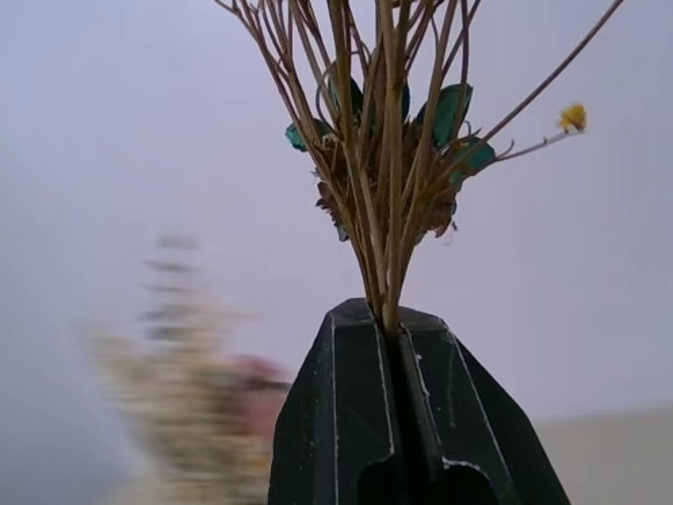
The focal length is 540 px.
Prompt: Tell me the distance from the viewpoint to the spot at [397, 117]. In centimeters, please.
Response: approx. 8.8 cm

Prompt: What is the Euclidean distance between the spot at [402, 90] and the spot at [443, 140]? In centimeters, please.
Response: approx. 1.1 cm

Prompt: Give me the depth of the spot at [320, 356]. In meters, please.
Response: approx. 0.076 m

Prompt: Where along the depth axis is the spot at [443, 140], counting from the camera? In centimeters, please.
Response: approx. 9.6 cm

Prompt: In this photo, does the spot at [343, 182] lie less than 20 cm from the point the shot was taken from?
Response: yes

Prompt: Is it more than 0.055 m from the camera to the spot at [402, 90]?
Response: yes

